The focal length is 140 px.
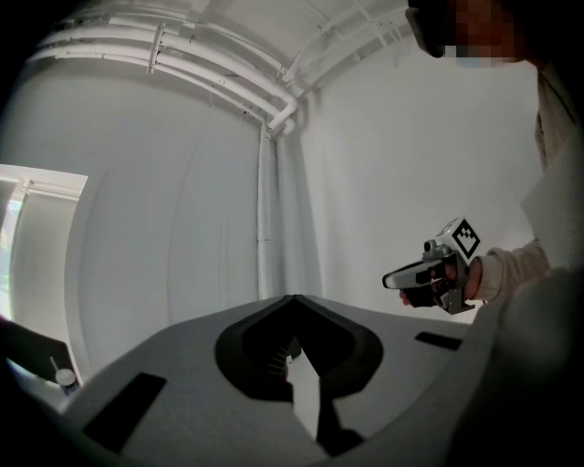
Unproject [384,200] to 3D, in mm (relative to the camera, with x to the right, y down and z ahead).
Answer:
(592, -200, 768)

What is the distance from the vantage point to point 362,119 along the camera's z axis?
0.901 m

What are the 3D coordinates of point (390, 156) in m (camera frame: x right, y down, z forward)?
(0.677, -0.516, 0.757)

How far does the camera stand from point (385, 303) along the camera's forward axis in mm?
674

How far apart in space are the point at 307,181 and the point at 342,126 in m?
0.618

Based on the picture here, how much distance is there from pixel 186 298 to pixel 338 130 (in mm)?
1624

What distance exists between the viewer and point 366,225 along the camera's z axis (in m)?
0.827

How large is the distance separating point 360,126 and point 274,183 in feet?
2.913

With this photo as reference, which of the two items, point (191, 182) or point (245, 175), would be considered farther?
point (245, 175)

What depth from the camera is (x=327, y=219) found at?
101.9cm

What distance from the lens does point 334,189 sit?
101.0 centimetres

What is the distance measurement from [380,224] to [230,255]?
914 millimetres

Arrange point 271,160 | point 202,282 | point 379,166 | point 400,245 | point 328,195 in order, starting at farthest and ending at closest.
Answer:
point 271,160
point 328,195
point 379,166
point 400,245
point 202,282

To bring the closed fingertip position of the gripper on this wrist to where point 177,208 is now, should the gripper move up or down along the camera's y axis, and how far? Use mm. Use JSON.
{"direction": "up", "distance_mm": 173}

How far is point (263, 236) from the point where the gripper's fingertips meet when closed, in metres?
0.720

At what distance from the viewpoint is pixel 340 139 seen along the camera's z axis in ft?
3.351

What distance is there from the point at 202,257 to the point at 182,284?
0.162 m

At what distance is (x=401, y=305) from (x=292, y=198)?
1.060 metres

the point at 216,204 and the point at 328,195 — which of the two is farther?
the point at 328,195

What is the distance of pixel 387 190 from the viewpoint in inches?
29.95

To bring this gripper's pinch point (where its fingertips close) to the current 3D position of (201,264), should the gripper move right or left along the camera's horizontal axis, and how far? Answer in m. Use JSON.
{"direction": "left", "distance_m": 0.465}

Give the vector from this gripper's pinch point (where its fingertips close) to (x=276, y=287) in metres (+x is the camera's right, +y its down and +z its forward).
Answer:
(-0.099, 0.282, 0.671)

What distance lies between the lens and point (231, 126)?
948 millimetres

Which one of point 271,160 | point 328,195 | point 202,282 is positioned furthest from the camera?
point 271,160

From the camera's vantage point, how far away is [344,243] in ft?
2.973

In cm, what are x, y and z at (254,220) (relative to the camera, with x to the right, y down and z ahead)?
(-25.1, -7.6, 90.6)

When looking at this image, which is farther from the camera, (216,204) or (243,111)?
(243,111)
